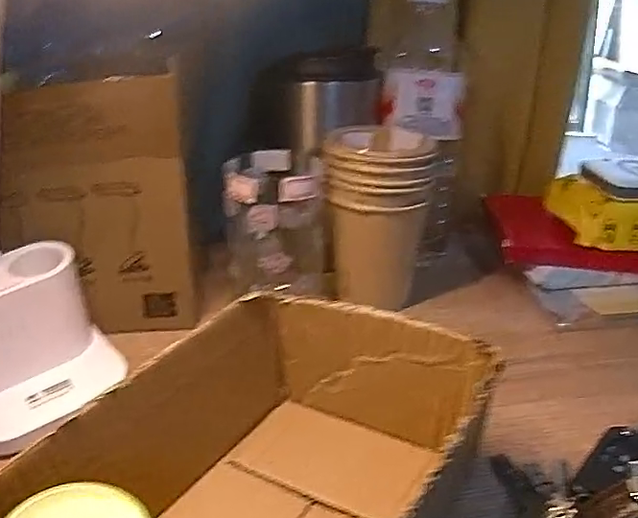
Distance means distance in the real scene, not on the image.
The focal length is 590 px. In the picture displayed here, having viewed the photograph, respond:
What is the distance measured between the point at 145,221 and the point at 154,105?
0.077m

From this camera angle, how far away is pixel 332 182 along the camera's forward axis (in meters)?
0.371

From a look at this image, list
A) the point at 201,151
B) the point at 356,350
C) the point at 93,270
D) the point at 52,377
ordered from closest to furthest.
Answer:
the point at 356,350 → the point at 52,377 → the point at 93,270 → the point at 201,151

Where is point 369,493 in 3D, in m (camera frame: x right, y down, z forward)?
(0.023, 0.104, 0.250)

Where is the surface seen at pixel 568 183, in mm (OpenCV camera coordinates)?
(205, -71, 463)

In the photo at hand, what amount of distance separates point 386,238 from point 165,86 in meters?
0.164

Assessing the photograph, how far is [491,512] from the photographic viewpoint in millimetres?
245

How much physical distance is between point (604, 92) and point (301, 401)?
7.259 feet

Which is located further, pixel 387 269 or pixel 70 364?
pixel 387 269

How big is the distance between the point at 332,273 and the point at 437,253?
0.107 metres

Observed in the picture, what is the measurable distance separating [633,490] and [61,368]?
0.998ft

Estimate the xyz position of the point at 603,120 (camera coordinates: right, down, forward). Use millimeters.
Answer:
(1081, -592, 2083)

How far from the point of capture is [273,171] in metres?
0.394

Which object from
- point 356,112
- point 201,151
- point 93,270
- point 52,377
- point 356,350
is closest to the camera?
point 356,350

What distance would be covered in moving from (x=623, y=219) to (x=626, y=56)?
2.047 metres

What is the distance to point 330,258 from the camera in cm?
39.7

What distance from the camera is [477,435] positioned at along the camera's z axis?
23.2 cm

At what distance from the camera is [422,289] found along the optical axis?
439mm

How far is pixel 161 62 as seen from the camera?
0.398 metres

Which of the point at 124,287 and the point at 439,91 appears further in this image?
the point at 439,91

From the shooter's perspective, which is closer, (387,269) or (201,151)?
(387,269)

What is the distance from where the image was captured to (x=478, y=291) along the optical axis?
0.435 metres

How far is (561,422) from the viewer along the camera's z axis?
0.990ft
